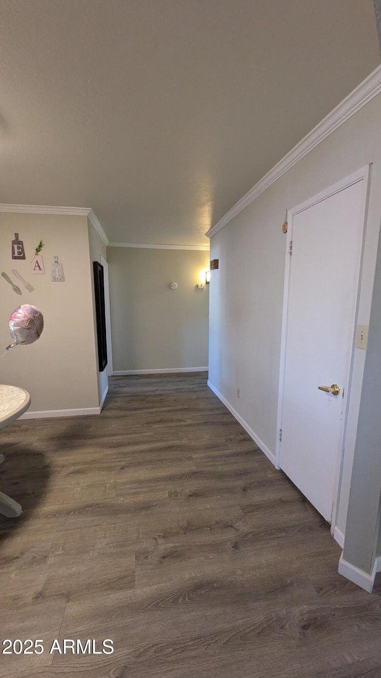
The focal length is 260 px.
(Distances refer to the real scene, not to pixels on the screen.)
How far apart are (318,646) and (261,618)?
0.79ft

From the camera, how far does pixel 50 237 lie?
9.73 feet

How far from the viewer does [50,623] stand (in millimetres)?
1197

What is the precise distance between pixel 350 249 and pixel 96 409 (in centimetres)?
318

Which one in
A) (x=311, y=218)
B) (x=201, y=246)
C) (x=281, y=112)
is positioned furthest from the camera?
(x=201, y=246)

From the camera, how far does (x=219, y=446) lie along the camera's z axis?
2.63 meters

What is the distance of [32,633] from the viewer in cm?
116

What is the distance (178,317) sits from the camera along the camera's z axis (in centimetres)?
517

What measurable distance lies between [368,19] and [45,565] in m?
2.89

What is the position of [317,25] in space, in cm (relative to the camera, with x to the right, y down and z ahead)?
(49, -120, 100)

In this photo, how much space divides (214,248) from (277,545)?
3.53 m

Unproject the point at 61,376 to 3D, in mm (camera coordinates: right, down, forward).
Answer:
(-1585, 465, 3230)

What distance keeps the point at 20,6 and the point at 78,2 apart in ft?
0.70

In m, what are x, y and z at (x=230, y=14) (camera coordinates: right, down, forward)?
(0.15, -1.19, 0.96)

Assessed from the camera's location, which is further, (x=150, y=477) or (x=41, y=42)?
(x=150, y=477)

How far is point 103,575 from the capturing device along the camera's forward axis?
1407 millimetres

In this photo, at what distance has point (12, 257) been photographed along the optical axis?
2.91 meters

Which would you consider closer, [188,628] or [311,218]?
[188,628]

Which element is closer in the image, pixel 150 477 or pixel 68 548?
pixel 68 548

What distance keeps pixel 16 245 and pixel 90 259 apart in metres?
0.77

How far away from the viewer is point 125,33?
1033 mm

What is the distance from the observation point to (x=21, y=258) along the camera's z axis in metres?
2.93

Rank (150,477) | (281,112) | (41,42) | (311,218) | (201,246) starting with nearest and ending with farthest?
1. (41,42)
2. (281,112)
3. (311,218)
4. (150,477)
5. (201,246)
